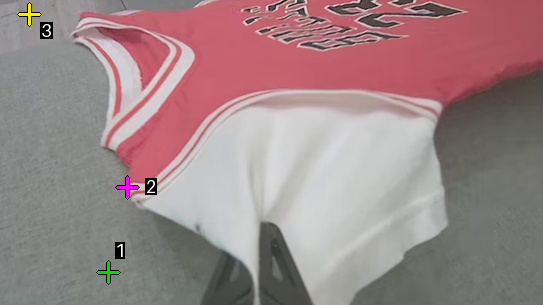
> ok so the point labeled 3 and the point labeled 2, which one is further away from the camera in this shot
The point labeled 3 is the farther one.
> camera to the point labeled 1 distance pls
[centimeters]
Approximately 16.7 cm.
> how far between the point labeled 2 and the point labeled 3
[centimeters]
Roughly 96.8 cm in a straight line.
